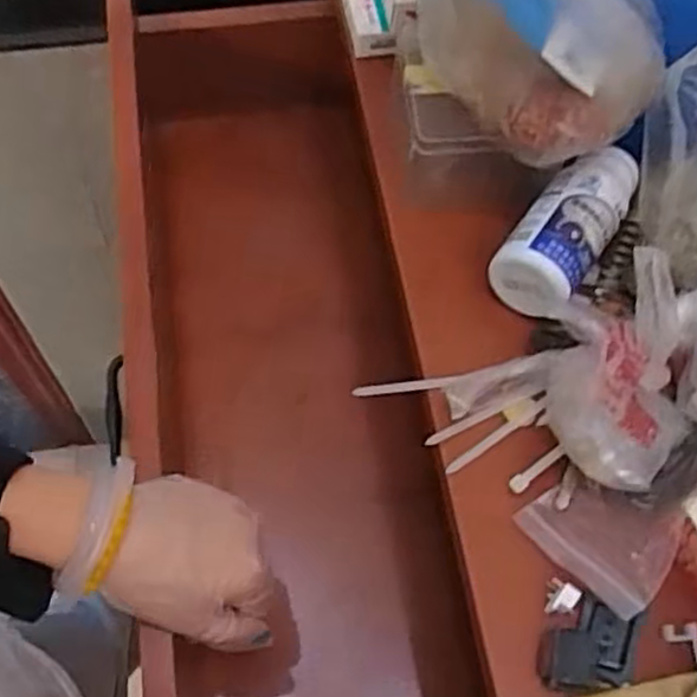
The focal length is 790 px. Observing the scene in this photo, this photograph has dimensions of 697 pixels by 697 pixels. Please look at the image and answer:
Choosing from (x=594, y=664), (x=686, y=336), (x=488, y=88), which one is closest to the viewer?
(x=594, y=664)

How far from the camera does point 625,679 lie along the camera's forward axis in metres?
0.39

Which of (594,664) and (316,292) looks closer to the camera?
(594,664)

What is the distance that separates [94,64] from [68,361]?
57.2 cm

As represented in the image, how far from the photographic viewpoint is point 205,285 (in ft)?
2.26

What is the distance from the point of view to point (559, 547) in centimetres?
42.6

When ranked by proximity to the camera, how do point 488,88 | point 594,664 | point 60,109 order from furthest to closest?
point 60,109 > point 488,88 > point 594,664

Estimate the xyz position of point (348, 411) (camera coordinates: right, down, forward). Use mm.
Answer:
(-2, 53, 623)

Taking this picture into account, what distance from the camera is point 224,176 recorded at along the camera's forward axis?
2.426ft

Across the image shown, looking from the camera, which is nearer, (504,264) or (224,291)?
(504,264)

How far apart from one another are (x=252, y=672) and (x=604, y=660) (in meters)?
0.25

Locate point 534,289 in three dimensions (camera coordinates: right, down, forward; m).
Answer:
(0.105, -0.031, 0.474)

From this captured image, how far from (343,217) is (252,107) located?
133 mm

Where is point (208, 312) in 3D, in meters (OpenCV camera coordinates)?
(-0.121, -0.026, 0.676)

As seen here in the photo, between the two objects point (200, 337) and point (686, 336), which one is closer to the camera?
point (686, 336)

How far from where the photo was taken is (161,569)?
39.4cm

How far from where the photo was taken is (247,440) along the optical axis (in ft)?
2.07

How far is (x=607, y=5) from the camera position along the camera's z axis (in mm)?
451

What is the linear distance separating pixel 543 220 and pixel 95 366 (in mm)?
887

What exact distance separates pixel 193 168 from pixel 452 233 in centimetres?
30.8

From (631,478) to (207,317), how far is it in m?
0.39

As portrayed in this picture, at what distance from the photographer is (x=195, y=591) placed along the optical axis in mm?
396

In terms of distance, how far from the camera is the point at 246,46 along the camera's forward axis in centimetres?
71.4
